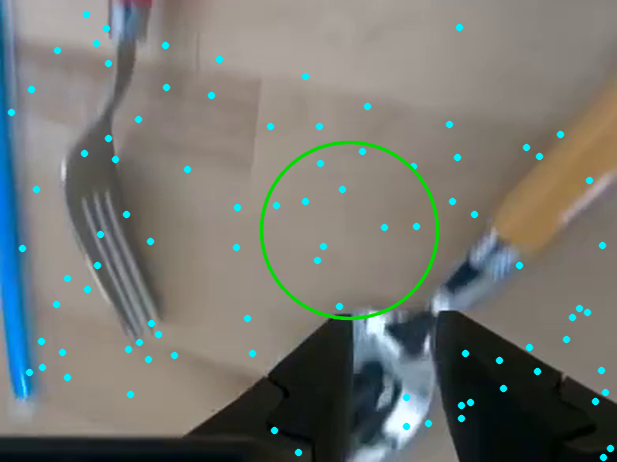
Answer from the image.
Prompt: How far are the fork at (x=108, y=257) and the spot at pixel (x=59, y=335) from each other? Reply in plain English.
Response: That's roughly 5.4 centimeters.

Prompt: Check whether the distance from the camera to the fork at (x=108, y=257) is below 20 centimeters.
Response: yep

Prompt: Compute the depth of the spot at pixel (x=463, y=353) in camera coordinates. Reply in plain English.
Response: Somewhere near 8.4 centimeters.

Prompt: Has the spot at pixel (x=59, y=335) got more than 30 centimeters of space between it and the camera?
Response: nope

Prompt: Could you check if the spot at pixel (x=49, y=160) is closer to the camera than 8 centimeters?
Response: nope

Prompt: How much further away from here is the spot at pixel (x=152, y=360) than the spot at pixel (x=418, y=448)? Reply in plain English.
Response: by 3.1 centimeters

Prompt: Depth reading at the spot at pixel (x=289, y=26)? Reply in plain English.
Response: The spot at pixel (x=289, y=26) sits about 13.8 centimeters away.

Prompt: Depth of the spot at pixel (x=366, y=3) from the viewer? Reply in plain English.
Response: Close to 12.9 centimeters.

